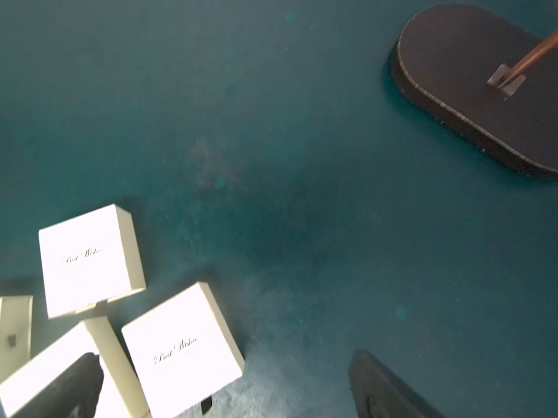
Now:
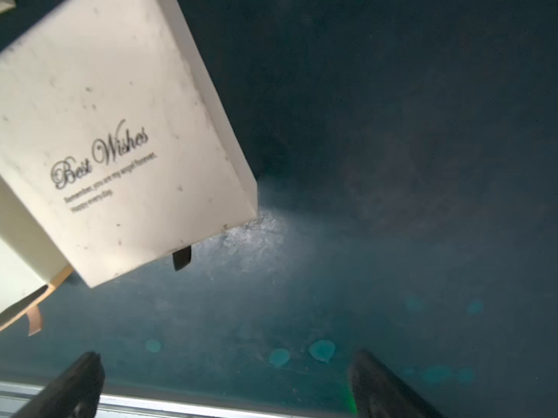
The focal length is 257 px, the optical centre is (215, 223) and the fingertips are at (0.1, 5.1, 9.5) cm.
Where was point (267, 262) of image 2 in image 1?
out of view
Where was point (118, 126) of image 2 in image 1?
[184, 337]
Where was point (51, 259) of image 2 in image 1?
[140, 409]
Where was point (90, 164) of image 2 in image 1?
[172, 352]
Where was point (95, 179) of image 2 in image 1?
[173, 359]
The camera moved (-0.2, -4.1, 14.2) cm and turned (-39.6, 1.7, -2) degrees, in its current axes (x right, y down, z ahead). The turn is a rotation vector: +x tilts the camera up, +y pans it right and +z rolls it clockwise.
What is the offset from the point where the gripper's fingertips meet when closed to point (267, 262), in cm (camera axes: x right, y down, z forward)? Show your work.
Same point in image 1: out of view, so can't triangulate
Depth by eye ≈ 14.3 cm
Right of the camera ≈ 2.9 cm
Down from the camera ≈ 2.0 cm
Offset = (right, down, depth) − fingertips = (2.9, 2.0, 14.3) − (0.1, 5.1, 9.5) = (2.8, -3.1, 4.8) cm
Is that point where the fingertips would close? no
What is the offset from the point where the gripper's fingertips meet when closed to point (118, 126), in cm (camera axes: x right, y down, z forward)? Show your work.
Same point in image 1: (184, 337)
Lens distortion: small
With the camera's turn undone = (184, 337) rotated by (39.6, -1.7, 2) degrees = (177, 150)
Parallax in x = 177 − 118 = 59 px
Pixels from centre = 177 − 215 = -38 px
Depth = (focal length × move right − pixels from centre × move ahead) / parallax = (257 × (-0.2) − (-38) × 14.2) / 59 = (-51.4 − (-539.6)) / 59 = 488.2 / 59 = 8.3 cm
Right of the camera ≈ -3.1 cm
Down from the camera ≈ -2.9 cm
Offset = (right, down, depth) − fingertips = (-3.1, -2.9, 8.3) − (0.1, 5.1, 9.5) = (-3.2, -8.0, -1.2) cm
Is that point where the fingertips would close? no
